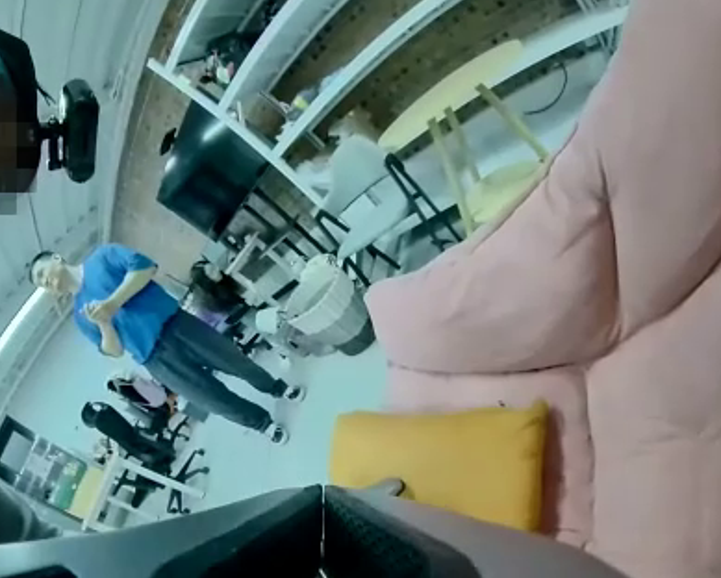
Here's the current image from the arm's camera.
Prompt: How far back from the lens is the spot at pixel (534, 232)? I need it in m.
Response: 0.32 m

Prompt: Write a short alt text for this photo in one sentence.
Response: A tilted wide-angle view of a shared room with a pink sofa in front and a person standing beyond it.

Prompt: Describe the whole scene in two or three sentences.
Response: A tilted, wide-angle view shows a room with a pink cushioned sofa and a yellow pillow in the foreground. A person in a blue top and dark trousers stands on the pale floor, with other people near desks and office chairs behind. Shelving, a large dark screen, a woven-looking basket, a chair and a round-topped table fill the rest of the room.

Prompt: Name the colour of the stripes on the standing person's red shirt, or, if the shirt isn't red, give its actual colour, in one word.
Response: Blue

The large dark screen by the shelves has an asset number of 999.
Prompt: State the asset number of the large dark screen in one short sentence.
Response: The large dark screen's asset number is 999.

